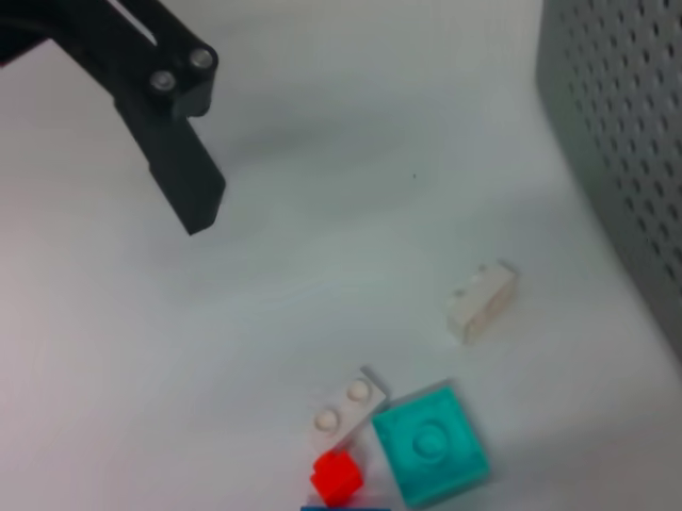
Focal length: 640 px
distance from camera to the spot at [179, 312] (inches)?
11.0 inches.
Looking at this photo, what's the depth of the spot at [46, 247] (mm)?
307 millimeters.
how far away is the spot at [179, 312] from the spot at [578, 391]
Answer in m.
0.165 meters.
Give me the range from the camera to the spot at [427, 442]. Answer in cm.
22.9 centimeters.
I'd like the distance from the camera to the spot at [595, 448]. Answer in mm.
231 millimeters.
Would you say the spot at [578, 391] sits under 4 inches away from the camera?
No.
